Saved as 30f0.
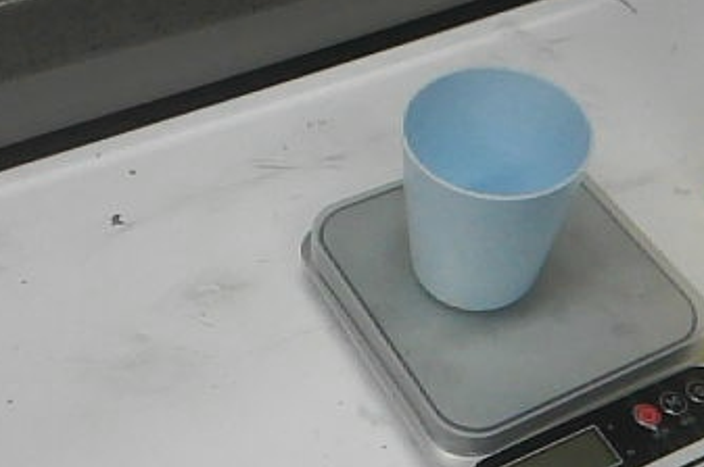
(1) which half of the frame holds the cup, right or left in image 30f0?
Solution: right
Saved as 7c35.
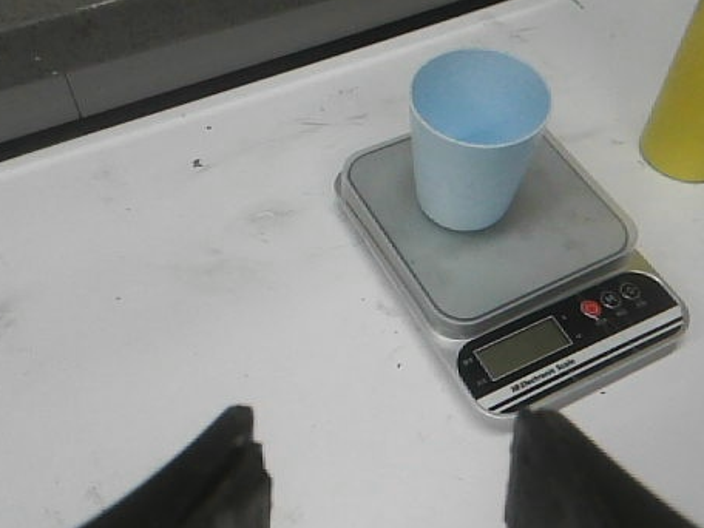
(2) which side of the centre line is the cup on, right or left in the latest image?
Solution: right
